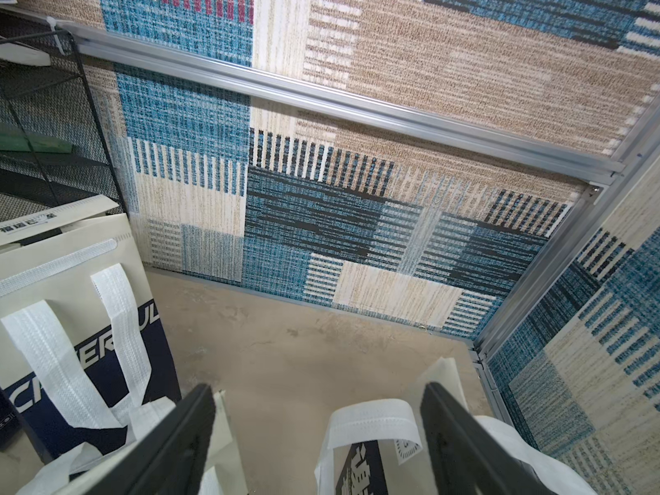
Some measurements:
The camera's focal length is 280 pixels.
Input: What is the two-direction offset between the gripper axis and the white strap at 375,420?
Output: Shift 40 millimetres to the right and 103 millimetres down.
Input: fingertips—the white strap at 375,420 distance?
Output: The white strap at 375,420 is 127 millimetres away.
